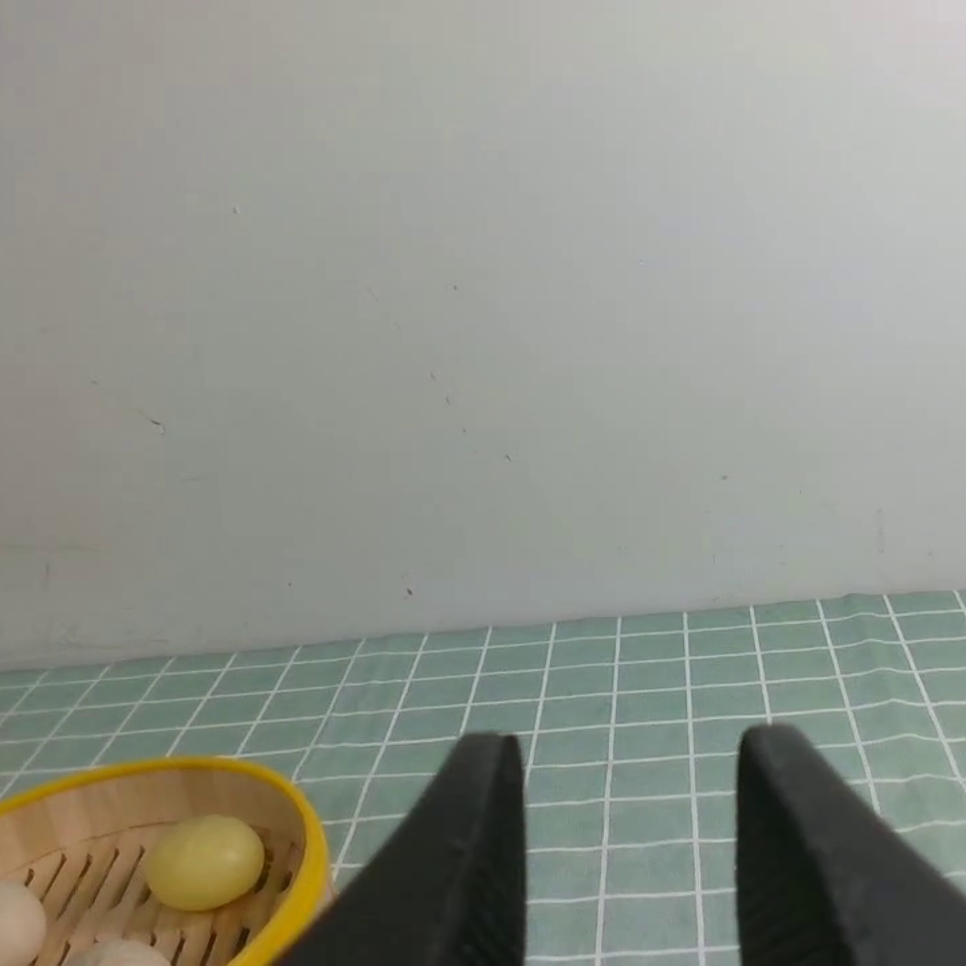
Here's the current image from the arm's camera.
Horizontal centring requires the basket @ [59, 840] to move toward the right.
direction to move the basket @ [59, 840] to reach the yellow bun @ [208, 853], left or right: right
